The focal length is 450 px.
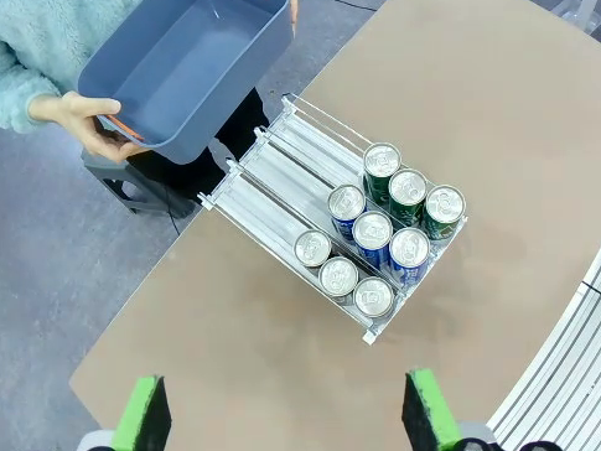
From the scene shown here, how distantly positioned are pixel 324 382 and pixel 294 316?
0.11 metres

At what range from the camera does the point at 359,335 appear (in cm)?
66.8

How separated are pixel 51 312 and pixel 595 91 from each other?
6.928ft

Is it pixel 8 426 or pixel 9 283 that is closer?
pixel 8 426

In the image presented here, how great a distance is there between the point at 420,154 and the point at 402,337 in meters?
0.30

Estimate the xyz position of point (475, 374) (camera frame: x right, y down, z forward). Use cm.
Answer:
(26.6, 22.4, 61.5)

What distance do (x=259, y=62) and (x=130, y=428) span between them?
51.9 centimetres

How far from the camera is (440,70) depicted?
2.530 feet

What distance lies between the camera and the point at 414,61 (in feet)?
2.58

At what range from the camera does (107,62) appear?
56.7cm

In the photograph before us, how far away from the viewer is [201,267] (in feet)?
2.46

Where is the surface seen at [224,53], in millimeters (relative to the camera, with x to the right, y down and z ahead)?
(-110, -254, 621)

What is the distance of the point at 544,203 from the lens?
666mm

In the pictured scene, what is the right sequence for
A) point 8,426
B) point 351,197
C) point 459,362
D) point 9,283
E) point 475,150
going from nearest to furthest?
point 351,197 → point 459,362 → point 475,150 → point 8,426 → point 9,283

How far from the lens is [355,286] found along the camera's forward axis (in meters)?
0.57

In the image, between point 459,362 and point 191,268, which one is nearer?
point 459,362

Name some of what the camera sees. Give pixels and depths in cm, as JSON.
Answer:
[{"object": "lanes", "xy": [279, 170], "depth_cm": 76.9}]

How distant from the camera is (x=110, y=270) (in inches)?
70.21
